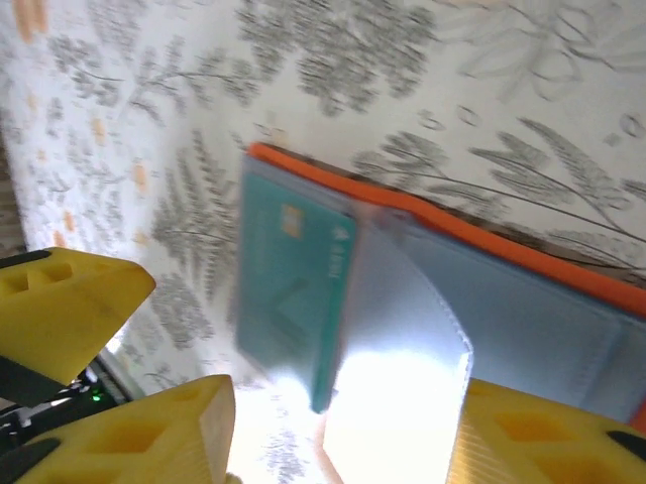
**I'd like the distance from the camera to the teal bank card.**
approx. 0.139 m

